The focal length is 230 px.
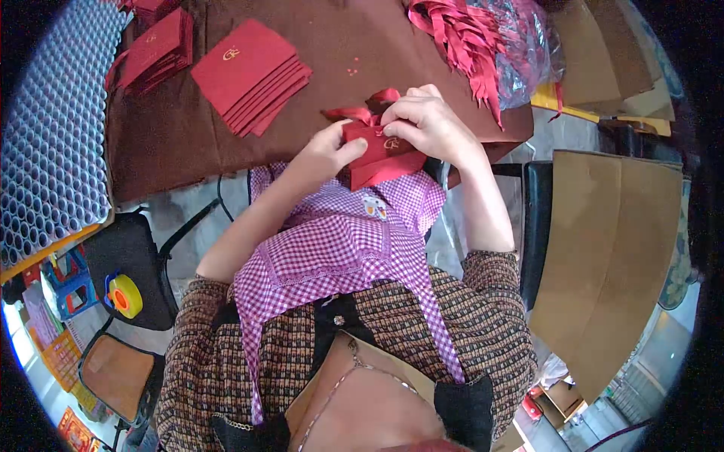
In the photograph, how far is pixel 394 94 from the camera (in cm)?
28.5

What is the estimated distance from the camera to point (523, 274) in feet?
1.787

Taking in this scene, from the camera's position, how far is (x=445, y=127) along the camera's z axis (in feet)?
0.736

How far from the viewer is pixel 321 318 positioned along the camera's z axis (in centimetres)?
19.4

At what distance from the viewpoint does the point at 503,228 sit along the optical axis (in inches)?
11.36

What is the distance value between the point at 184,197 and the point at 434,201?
963mm

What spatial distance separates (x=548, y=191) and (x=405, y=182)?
432mm

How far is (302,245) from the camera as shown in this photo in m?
0.253

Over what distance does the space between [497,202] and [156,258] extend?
2.475 ft

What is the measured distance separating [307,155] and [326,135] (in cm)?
3.7

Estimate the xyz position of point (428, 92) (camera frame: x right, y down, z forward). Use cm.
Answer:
(9.8, -16.9, 25.2)

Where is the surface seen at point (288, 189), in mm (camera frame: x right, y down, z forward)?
(-76, -42, 272)

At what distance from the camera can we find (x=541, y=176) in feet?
1.488

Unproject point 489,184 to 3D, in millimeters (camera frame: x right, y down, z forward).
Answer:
(179, -52, 262)

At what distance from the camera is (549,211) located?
18.41 inches

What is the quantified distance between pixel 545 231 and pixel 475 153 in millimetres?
478

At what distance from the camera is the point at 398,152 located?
34.8 cm
